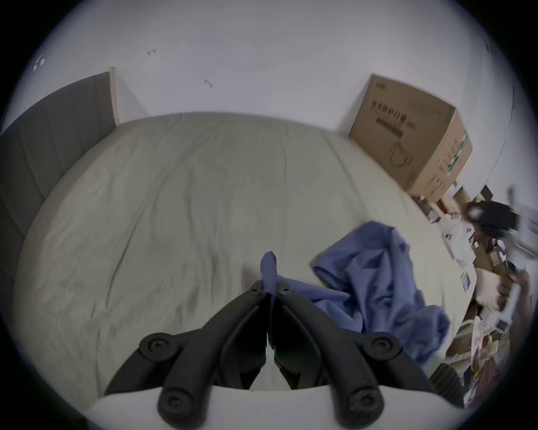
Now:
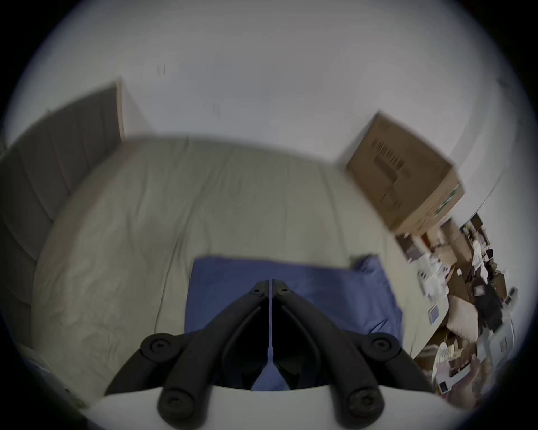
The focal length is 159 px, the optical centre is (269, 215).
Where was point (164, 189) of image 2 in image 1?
[152, 146]
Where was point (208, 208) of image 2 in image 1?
[196, 154]
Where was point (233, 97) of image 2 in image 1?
[224, 73]
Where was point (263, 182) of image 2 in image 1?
[259, 135]
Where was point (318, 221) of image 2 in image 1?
[326, 166]
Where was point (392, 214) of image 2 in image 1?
[405, 171]
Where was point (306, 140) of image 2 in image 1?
[303, 109]
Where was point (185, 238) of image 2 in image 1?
[165, 179]
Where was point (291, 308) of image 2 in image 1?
on the gripper
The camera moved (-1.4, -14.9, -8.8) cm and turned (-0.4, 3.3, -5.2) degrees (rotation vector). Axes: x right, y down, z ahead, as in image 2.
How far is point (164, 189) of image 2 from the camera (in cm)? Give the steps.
Match in image 1: (152, 146)
Lens distortion: too large to triangulate
Estimated depth ≈ 41.7 cm
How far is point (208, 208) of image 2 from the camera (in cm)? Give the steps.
Match in image 1: (196, 154)
Lens distortion: too large to triangulate
Estimated depth ≈ 42.3 cm
